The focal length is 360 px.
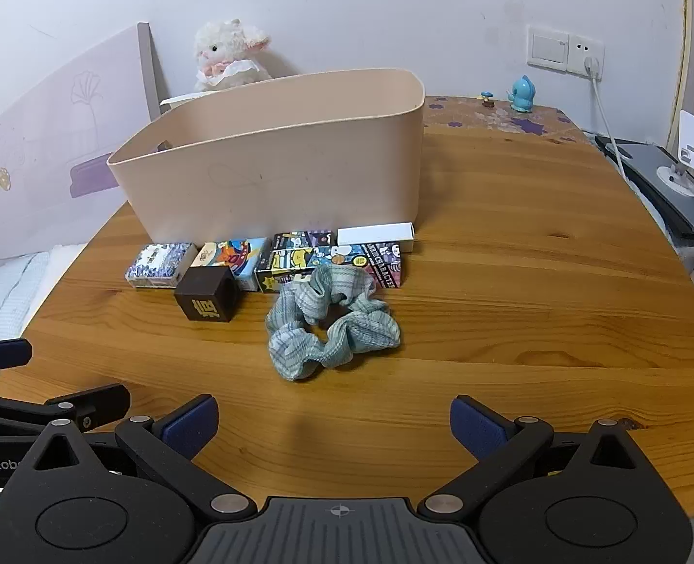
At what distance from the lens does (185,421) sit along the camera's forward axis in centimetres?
9.8

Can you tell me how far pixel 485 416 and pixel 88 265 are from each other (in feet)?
1.518

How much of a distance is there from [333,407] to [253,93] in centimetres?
38.2

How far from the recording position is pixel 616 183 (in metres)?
0.378

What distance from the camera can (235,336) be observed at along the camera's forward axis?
10.31 inches

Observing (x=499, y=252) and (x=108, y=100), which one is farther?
(x=108, y=100)

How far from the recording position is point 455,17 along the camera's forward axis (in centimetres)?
53.4

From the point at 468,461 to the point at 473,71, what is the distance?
69.7cm

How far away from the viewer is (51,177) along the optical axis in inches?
30.89

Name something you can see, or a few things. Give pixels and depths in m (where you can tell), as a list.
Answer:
- colourful cartoon box (234,257): 0.295 m
- green checked scrunchie (329,325)
- dark cartoon box (332,260)
- blue-and-white patterned box (160,264): 0.308 m
- beige plastic bin (283,167): 0.260 m
- small blue figurine (523,94): 0.547 m

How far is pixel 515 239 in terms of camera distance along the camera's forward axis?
30.7cm

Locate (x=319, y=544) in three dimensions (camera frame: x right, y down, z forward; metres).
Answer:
(-0.004, 0.039, 0.044)

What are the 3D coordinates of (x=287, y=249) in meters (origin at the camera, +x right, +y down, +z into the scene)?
(-0.048, -0.026, 0.292)

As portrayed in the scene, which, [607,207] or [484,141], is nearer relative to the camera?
[607,207]

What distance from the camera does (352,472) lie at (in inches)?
7.11

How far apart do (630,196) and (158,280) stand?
21.72 inches

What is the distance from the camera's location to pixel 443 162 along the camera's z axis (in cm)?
42.6

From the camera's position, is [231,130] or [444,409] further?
[231,130]
